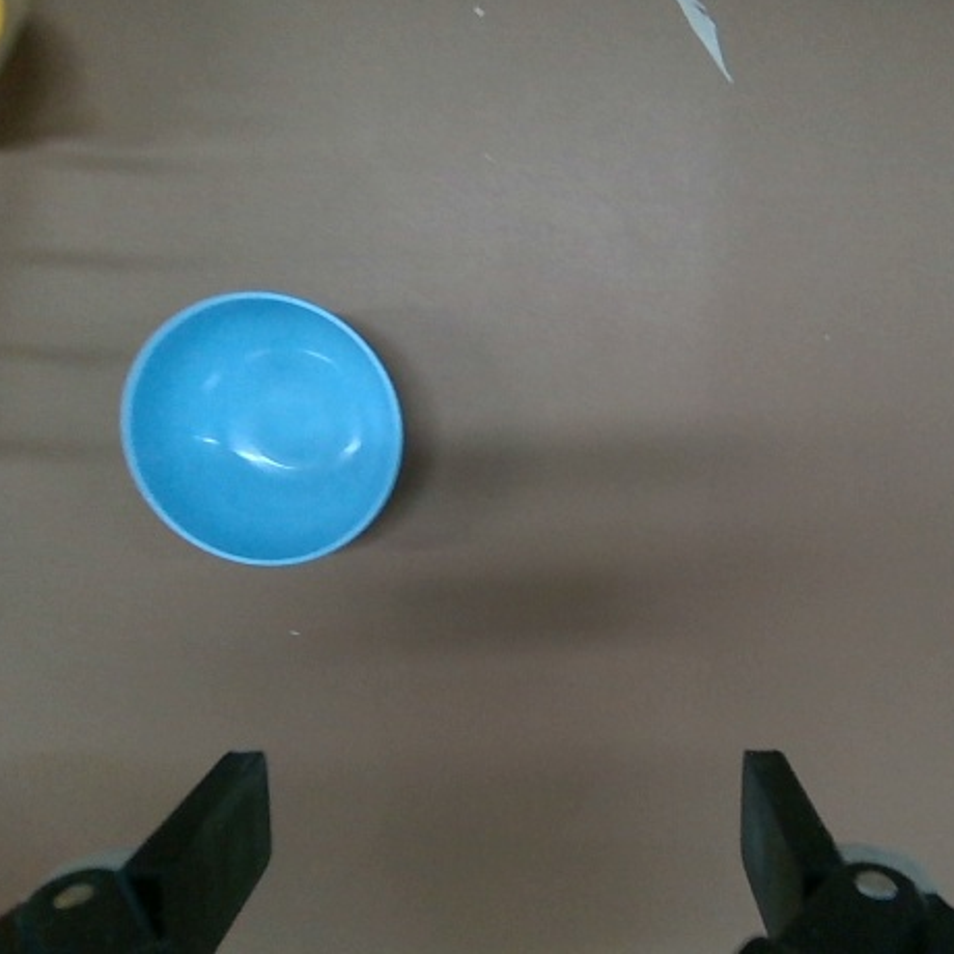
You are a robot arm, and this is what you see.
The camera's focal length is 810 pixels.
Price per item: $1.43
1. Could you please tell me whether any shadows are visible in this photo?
Yes, there are several soft shadows visible.
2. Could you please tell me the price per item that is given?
The price given is $1.43 per item.
3. Straight-line distance, gripper fingertips to the blue bowl at (262, 430)? Roughly is fine.
0.32 m.
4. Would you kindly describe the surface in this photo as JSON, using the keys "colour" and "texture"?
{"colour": "greyish brown", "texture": "mostly smooth"}
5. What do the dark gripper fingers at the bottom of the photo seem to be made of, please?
They seem to be made of black plastic.
